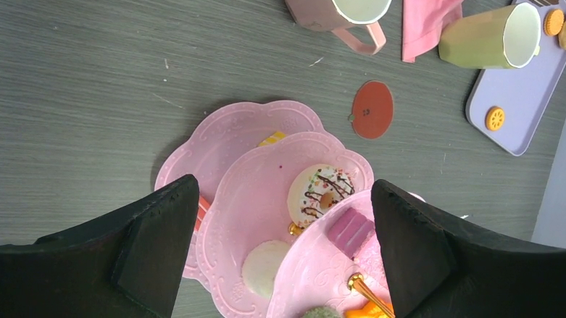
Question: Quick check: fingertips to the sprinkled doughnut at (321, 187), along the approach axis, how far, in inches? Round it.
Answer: 3 inches

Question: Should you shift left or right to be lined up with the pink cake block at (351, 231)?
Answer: right

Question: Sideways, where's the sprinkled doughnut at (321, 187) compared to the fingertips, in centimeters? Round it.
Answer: 3 centimeters to the right

